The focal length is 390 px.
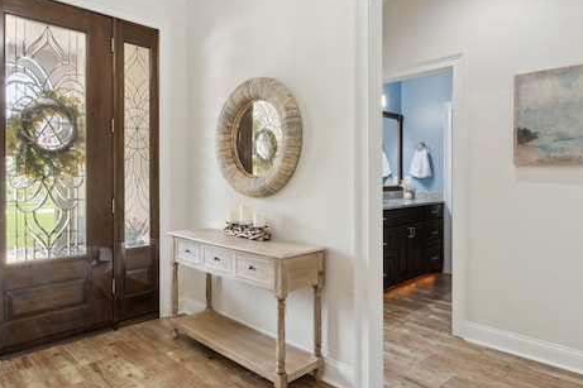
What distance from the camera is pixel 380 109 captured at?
7.24 ft

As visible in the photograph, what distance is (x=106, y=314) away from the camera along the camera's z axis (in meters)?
2.96

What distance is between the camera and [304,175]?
2.51 m

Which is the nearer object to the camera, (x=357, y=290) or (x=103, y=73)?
(x=357, y=290)

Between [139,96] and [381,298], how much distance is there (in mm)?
2393

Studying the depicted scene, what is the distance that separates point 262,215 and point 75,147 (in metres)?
1.48

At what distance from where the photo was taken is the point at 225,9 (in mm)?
3020

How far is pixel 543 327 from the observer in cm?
279

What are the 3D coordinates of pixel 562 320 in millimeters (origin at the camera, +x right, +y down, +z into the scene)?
(1730, 812, 2722)

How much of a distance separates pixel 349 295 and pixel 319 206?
1.78 feet

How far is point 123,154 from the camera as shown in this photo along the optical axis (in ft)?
9.82

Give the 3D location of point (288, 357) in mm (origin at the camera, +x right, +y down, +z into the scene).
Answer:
(-25, 976, 2378)

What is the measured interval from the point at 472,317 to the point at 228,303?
184 centimetres

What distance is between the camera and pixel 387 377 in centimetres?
246

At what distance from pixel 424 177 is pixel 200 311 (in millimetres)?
3420

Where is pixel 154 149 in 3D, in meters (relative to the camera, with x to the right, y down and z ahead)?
(-1.17, -0.38, 3.22)

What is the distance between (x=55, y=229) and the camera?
106 inches

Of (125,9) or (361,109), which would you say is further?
(125,9)

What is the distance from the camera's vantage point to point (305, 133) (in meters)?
2.48

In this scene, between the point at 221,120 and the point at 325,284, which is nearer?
the point at 325,284

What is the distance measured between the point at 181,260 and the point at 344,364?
1.33 metres
